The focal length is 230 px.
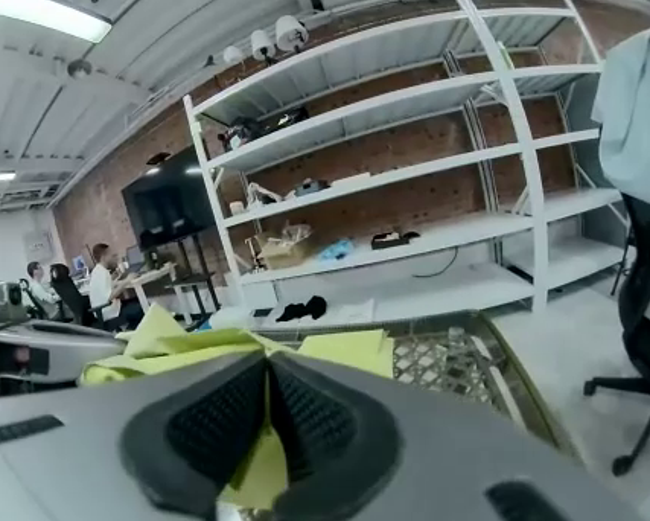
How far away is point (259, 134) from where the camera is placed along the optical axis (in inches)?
53.99

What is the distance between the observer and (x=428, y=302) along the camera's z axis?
1512 mm

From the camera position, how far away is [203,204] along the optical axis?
1.618 m

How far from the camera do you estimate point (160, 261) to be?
229.5 cm

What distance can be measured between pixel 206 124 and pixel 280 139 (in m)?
1.248

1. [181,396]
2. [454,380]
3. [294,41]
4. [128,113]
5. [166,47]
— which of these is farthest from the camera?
[128,113]

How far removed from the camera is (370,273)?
2020 mm

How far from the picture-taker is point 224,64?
1.634 m

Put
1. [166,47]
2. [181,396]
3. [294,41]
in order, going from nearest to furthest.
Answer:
[181,396]
[294,41]
[166,47]

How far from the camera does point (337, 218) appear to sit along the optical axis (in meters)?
1.972

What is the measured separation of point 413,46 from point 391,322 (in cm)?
181.0

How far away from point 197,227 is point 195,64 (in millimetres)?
1904

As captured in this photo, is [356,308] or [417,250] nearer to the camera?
[417,250]

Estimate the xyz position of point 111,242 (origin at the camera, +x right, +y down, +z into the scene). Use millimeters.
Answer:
(-3049, -211, 2430)

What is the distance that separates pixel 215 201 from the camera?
55.37 inches

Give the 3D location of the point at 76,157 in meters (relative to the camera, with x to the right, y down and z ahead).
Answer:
(-3.832, -1.620, 2.083)

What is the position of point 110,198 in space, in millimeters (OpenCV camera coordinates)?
(-2937, -840, 2245)

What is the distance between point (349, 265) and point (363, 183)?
48.1 cm

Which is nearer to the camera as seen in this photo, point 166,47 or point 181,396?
point 181,396

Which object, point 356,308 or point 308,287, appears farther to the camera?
point 308,287

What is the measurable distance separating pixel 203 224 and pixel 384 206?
4.937 ft

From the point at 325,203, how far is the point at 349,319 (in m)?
0.983

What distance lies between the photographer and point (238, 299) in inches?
91.42
